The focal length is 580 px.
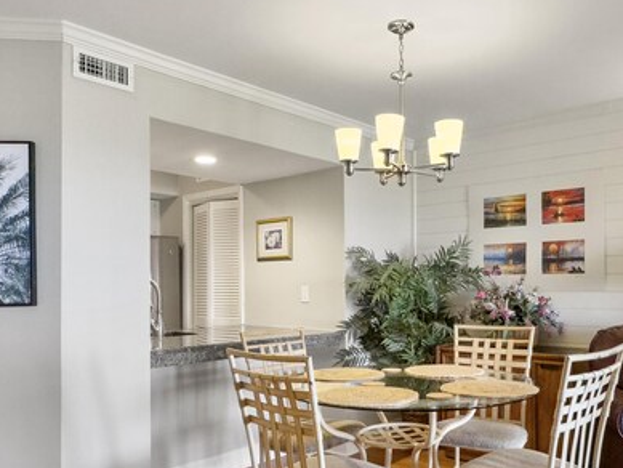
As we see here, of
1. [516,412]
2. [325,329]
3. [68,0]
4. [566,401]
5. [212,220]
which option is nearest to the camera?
[566,401]

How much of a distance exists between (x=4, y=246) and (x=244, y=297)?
2393 millimetres

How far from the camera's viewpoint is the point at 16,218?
289cm

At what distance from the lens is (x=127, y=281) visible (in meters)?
3.11

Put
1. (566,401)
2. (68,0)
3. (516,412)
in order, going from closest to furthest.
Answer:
(566,401) → (68,0) → (516,412)

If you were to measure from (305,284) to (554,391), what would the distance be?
2024 millimetres

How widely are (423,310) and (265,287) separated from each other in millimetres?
1400

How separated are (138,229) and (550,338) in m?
2.89

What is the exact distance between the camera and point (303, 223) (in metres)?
4.67

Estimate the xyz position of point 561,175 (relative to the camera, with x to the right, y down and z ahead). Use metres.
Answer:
(1.81, -0.42, 4.15)

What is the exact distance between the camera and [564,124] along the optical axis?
4146 mm

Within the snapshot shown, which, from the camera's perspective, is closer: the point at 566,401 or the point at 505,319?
the point at 566,401

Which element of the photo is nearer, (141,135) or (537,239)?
(141,135)

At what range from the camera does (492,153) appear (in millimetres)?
4529

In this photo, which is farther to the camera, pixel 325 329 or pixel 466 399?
pixel 325 329

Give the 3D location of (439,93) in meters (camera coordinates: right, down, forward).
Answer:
(0.83, -0.89, 3.81)

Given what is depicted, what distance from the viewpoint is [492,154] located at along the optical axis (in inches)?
178

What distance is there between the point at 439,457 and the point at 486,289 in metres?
1.29

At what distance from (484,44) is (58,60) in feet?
6.81

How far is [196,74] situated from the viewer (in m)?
3.48

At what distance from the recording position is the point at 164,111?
3347mm

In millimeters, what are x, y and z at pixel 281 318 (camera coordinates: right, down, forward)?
(-240, 693, 4771)

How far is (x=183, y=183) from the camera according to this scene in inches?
226
